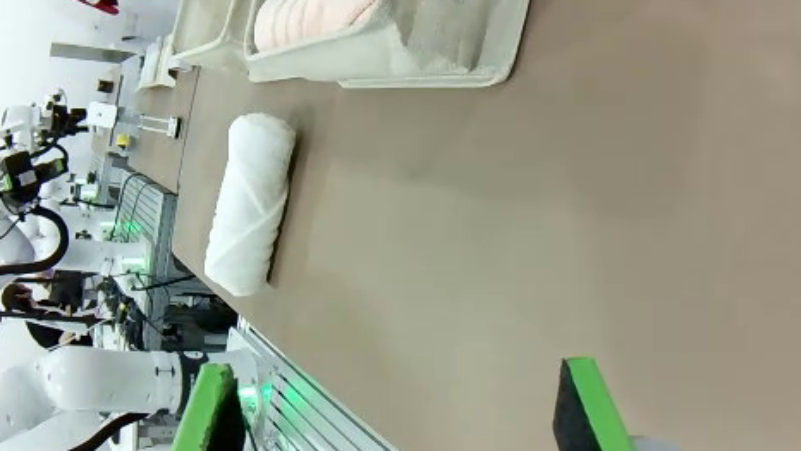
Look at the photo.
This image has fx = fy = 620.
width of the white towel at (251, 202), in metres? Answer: 0.085
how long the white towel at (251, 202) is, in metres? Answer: 0.220
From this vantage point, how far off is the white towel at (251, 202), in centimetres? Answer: 71.0
